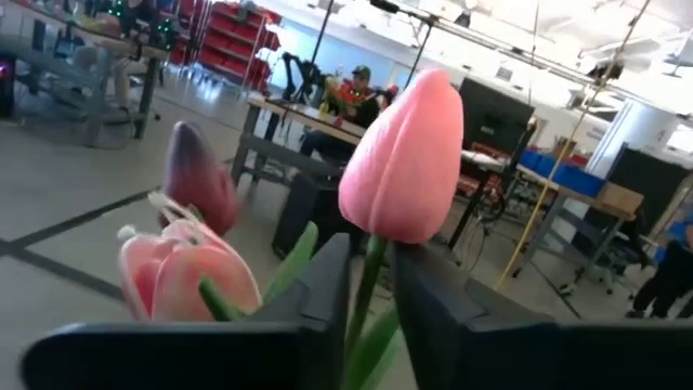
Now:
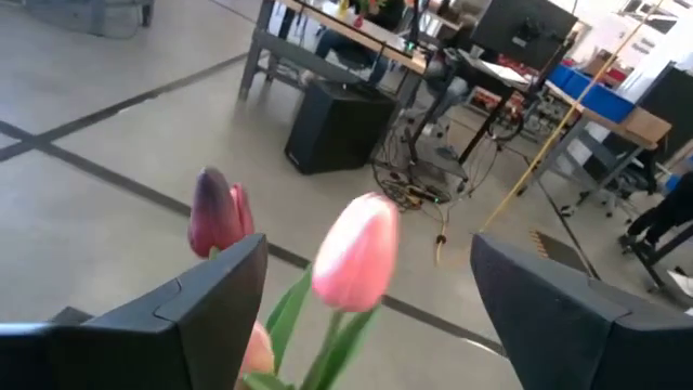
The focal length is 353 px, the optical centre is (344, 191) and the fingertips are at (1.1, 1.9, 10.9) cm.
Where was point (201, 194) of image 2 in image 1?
[179, 148]
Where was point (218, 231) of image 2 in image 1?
[196, 188]
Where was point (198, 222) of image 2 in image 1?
[173, 173]
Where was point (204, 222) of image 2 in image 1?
[179, 176]
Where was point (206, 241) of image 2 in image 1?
[182, 197]
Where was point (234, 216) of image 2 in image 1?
[216, 181]
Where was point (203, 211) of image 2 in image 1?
[178, 165]
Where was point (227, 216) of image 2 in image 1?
[208, 174]
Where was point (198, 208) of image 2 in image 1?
[174, 163]
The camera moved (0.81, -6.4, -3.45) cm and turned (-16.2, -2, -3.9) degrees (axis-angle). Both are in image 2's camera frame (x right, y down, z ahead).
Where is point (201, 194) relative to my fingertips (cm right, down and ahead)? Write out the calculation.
Match in image 1: (179, 148)
Lens distortion: small
Corrected for the turn = (179, 148) rotated by (16.2, 2, 3.9) degrees = (188, 30)
Parallax in y = 30 - 194 = -164 px
Pixels from centre = 30 - 191 = -161 px
Depth = (focal length · move down - pixels from centre · move ahead) / parallax = (353 · (-6.4) - (-161) · (-3.45)) / (-164) = (-2259.2 - 555.45) / (-164) = -2814.65 / (-164) = 17.2 cm
Right of the camera = (x - centre x) · depth / focal length = (201 - 344) · 17.2 / 353 = -7.0 cm
Down from the camera = (y - centre y) · depth / focal length = (194 - 191) · 17.2 / 353 = 0.1 cm
From the fingertips = (right, down, depth) - fingertips = (-7.0, 0.1, 17.2) - (1.1, 1.9, 10.9) = (-8.1, -1.8, 6.3) cm
Would the fingertips close on that exact spot? no
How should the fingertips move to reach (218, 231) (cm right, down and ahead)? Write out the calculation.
Match in image 1: (196, 188)
Lens distortion: small
Corrected for the turn = (196, 188) rotated by (16.2, 2, 3.9) degrees = (208, 76)
Parallax in y = 76 - 231 = -155 px
Pixels from centre = 76 - 191 = -115 px
Depth = (focal length · move down - pixels from centre · move ahead) / parallax = (353 · (-6.4) - (-115) · (-3.45)) / (-155) = (-2259.2 - 396.75) / (-155) = -2655.95 / (-155) = 17.1 cm
Right of the camera = (x - centre x) · depth / focal length = (218 - 344) · 17.1 / 353 = -6.1 cm
Down from the camera = (y - centre y) · depth / focal length = (231 - 191) · 17.1 / 353 = 1.9 cm
From the fingertips = (right, down, depth) - fingertips = (-6.1, 1.9, 17.1) - (1.1, 1.9, 10.9) = (-7.2, 0.0, 6.2) cm
Would the fingertips close on that exact spot? no
